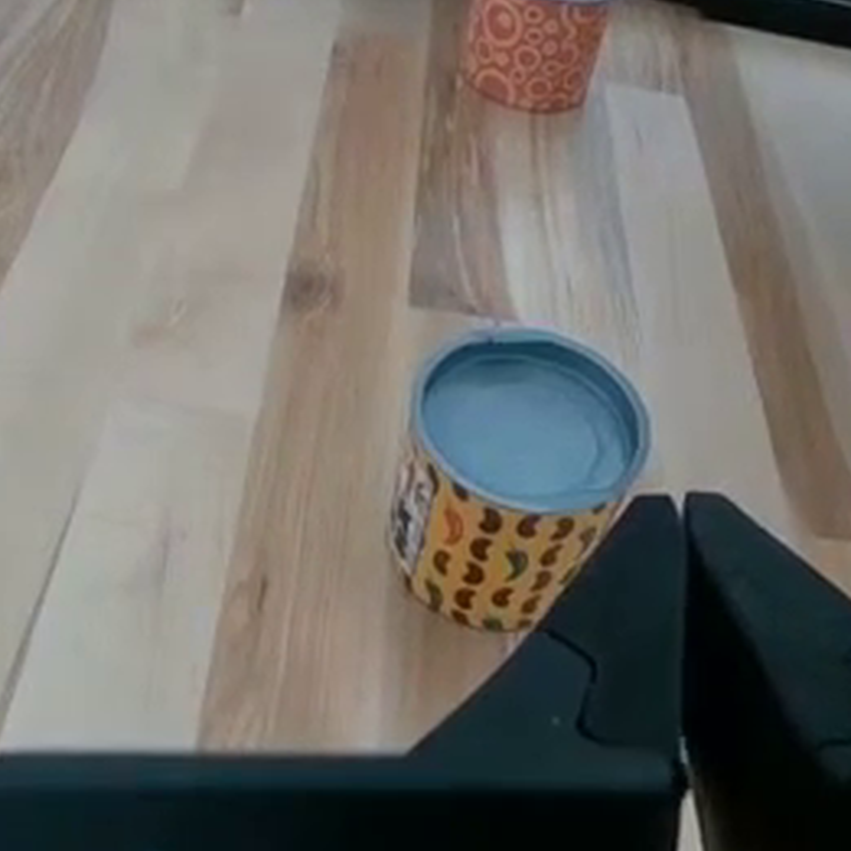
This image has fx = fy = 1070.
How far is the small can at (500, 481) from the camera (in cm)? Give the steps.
Real span ≈ 8.1 cm
Opposite edges: (438, 607), (569, 344)
Apparent span = √((569 − 438)² + (607 − 344)²) = 294 px
Distance from the camera = focal length × real span / apparent span = 1070 × 8.1 / 294 = 29.5 cm
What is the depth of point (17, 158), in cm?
38.6
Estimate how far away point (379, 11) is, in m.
0.523
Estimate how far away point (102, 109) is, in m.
0.418
